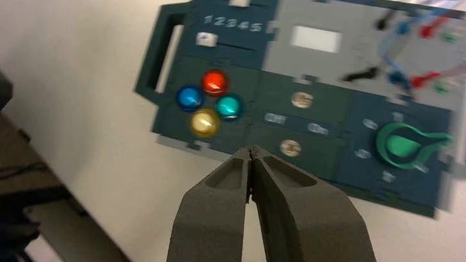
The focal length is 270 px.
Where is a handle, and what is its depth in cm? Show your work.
Pixel: (174, 11)
Opposite edges: (145, 97), (176, 3)
Size in pixels = √((176 - 145)² + (97 - 3)²) = 99 px
True size ≈ 12.4 cm
Depth = focal length · true size / size in pixels = 270 · 12.4 / 99 = 33.8 cm
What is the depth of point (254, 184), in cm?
12.7
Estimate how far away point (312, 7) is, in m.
0.315
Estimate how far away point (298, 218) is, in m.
0.072
